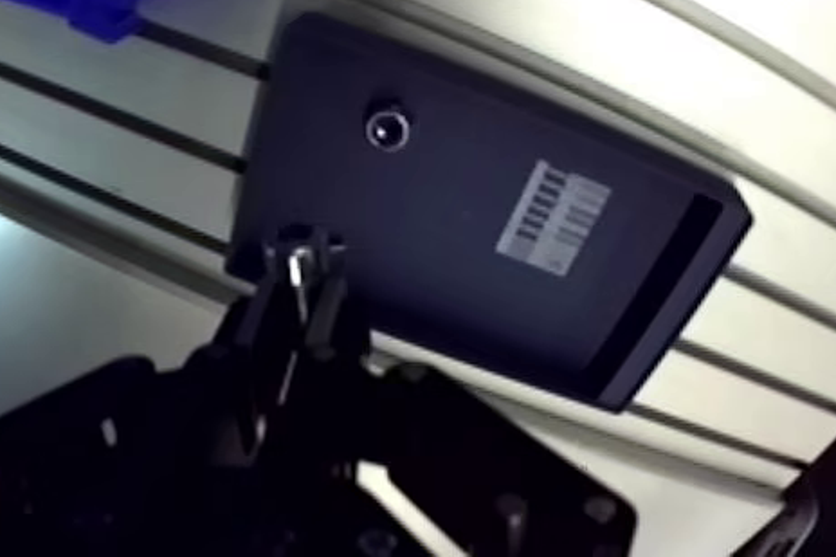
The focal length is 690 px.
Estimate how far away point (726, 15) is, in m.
0.260
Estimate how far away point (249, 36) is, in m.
0.289
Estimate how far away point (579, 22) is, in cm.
27.0
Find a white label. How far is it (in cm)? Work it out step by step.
Location: (563, 202)
Edge pixels: (517, 202), (588, 237)
Size in the image = √((588 − 517)² + (237 − 202)²) = 79 px
Real size ≈ 3.7 cm
Distance = focal length × real size ÷ size in the image = 690 × 3.7 ÷ 79 = 32.3 cm
